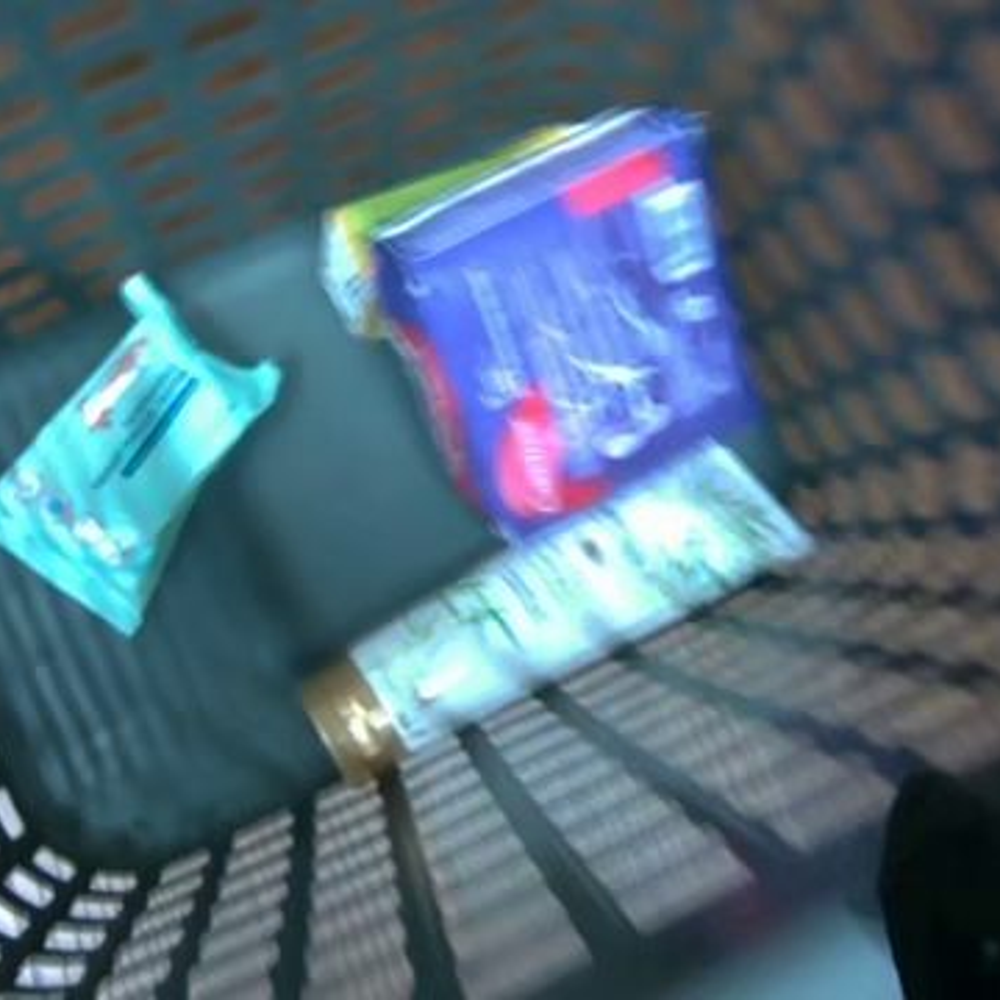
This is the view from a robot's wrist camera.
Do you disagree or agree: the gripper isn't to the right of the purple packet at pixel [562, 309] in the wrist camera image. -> agree
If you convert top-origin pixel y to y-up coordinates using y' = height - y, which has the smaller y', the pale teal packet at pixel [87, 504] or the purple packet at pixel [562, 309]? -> the pale teal packet
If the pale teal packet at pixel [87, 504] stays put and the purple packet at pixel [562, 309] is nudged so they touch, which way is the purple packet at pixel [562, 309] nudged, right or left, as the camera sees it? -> left
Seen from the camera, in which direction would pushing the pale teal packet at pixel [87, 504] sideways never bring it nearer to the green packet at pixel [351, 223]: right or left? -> left
